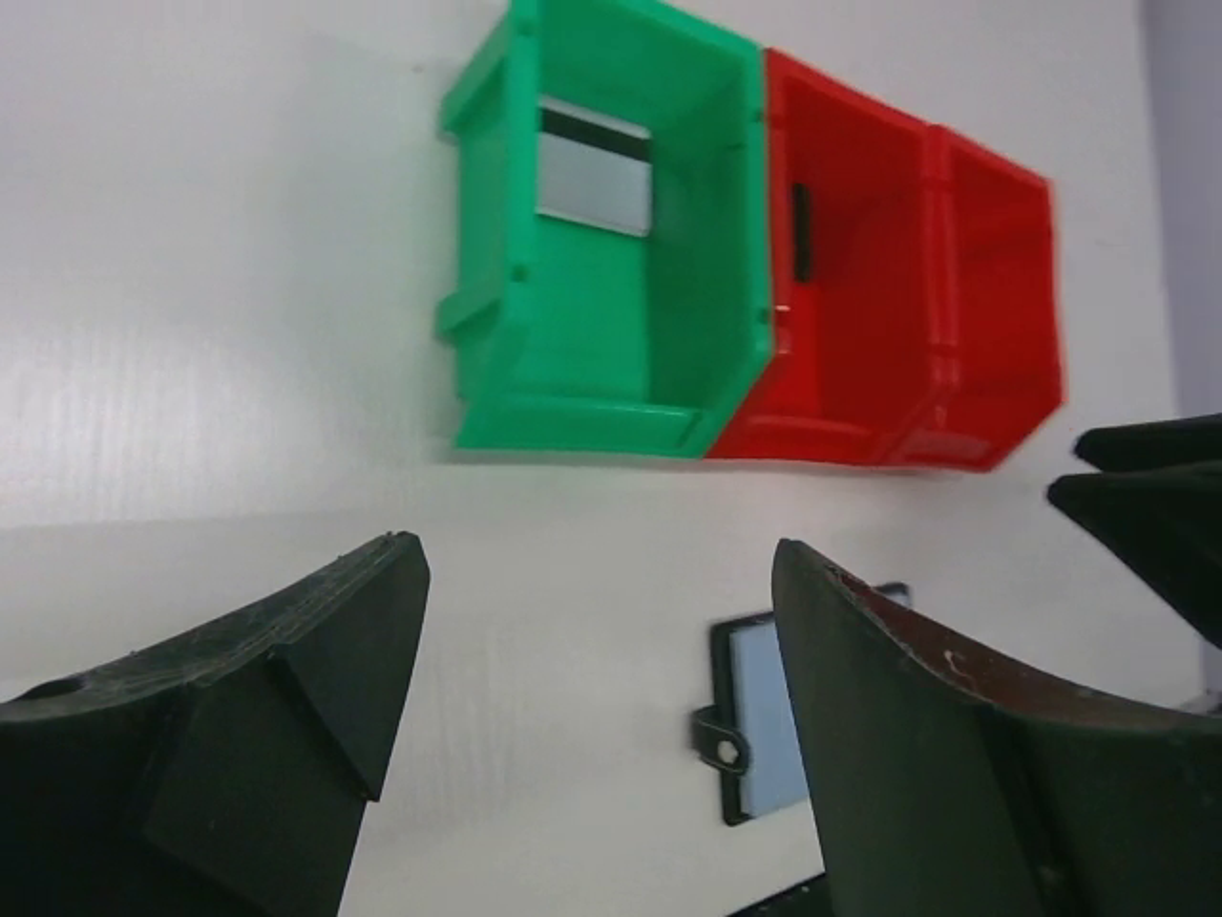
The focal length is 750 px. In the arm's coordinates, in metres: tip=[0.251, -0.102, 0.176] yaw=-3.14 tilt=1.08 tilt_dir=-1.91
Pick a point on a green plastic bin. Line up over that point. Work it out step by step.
Green plastic bin: at (600, 339)
Where the gripper would land: (382, 537)
Offset right in the image ≈ 0.099 m
Offset up in the image ≈ 0.094 m
Image right, in the arm's axes = (cos(yaw), sin(yaw)) = (cos(-3.14), sin(-3.14)) = (-1.000, -0.002)
Image up, in the arm's axes = (-sin(yaw), cos(yaw)) = (0.002, -1.000)
Move = offset right × image right + offset up × image up = 0.099 × (-1.000, -0.002) + 0.094 × (0.002, -1.000) = (-0.099, -0.094) m
Goal = tip + move = (0.251, -0.102) + (-0.099, -0.094) = (0.152, -0.196) m
Length of the move = √((-0.099)² + (-0.094)²) = 0.137 m
Lined up before the move (within 0.02 m)? 0.137 ≥ 0.02, so no
